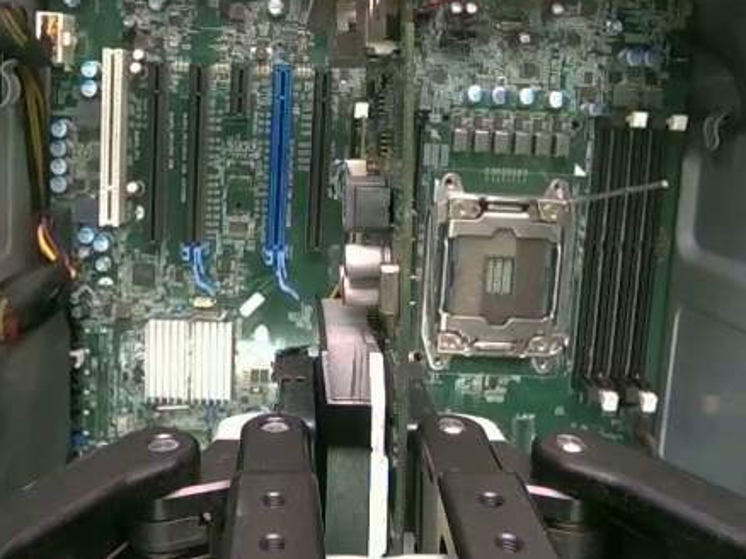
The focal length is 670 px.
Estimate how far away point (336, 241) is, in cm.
34.0
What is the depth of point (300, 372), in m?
0.137
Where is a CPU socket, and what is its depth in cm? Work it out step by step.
Position in the image: (499, 249)
Opposite edges: (493, 356), (501, 194)
Apparent span = √((501 − 493)² + (356 − 194)²) = 162 px
Physical span ≈ 8.4 cm
Distance = focal length × physical span / apparent span = 670 × 8.4 / 162 = 34.7 cm
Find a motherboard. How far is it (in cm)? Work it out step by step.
Position in the image: (241, 172)
Opposite edges: (69, 216), (674, 197)
Apparent span = √((674 − 69)² + (216 − 197)²) = 605 px
Physical span ≈ 30.9 cm
Distance = focal length × physical span / apparent span = 670 × 30.9 / 605 = 34.2 cm
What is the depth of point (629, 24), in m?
0.337
